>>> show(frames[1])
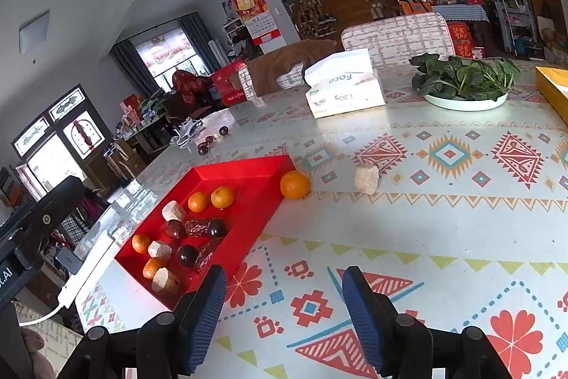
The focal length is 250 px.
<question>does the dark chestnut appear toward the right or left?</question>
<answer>left</answer>
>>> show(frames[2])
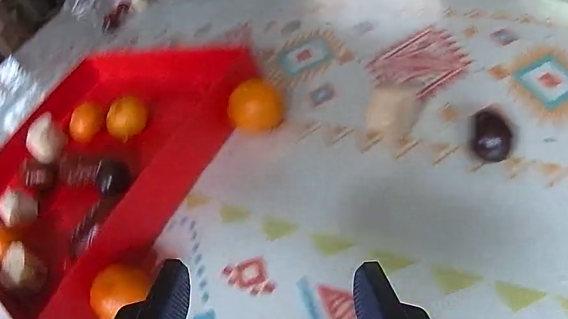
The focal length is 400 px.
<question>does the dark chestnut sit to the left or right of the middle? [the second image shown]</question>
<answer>right</answer>
